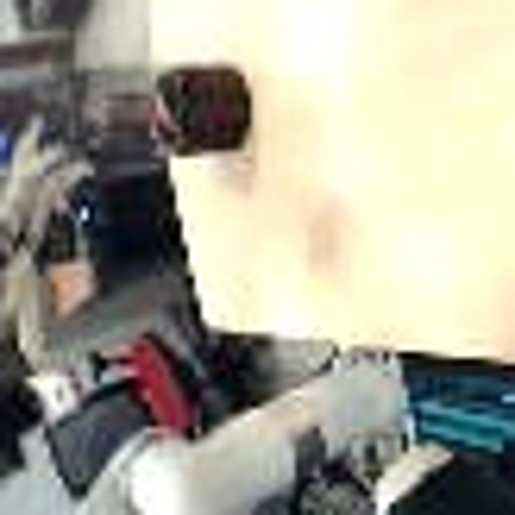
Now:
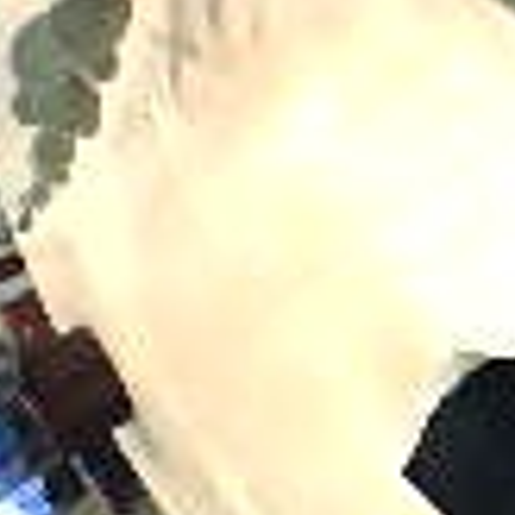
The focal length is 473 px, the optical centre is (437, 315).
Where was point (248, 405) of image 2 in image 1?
[424, 109]
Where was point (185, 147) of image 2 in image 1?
out of view
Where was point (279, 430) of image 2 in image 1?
[443, 124]
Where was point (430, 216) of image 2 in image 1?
out of view
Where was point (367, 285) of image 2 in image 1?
out of view
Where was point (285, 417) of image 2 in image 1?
[456, 114]
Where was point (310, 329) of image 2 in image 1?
[513, 61]
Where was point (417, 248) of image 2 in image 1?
out of view
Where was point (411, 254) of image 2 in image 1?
out of view
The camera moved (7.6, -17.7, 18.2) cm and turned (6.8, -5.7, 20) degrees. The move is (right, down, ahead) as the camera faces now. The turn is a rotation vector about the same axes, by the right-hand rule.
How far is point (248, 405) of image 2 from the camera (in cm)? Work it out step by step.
Same point in image 1: (424, 109)
Lens distortion: too large to triangulate
Depth ≈ 24.3 cm
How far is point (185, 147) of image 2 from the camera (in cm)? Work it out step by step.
Same point in image 1: out of view, so can't triangulate
Depth ≈ 17.7 cm
